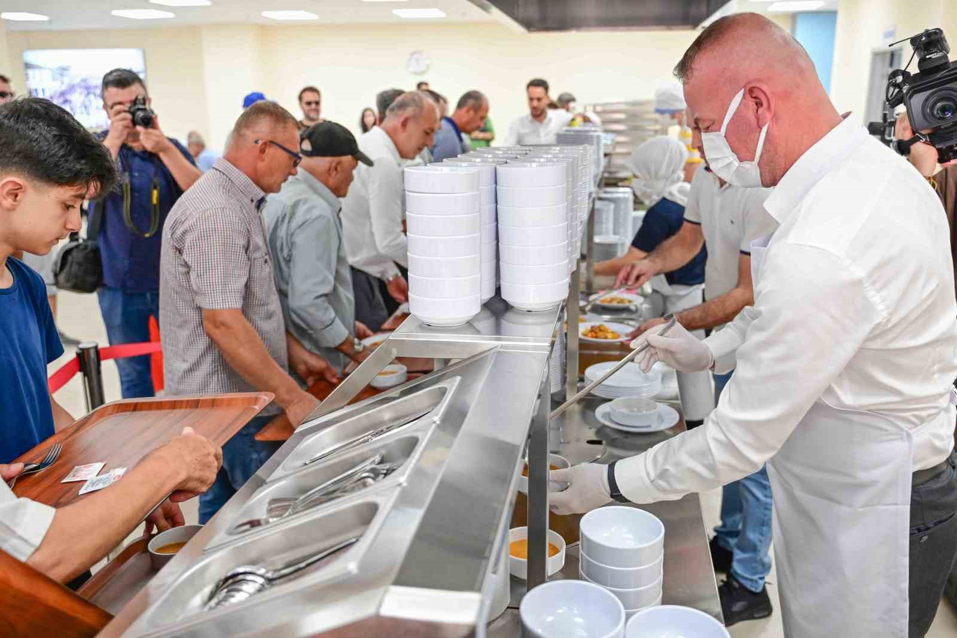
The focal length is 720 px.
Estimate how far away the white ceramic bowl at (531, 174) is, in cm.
117.7
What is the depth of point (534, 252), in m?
1.21
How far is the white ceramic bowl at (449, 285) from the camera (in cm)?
110.4
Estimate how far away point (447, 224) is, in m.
1.07
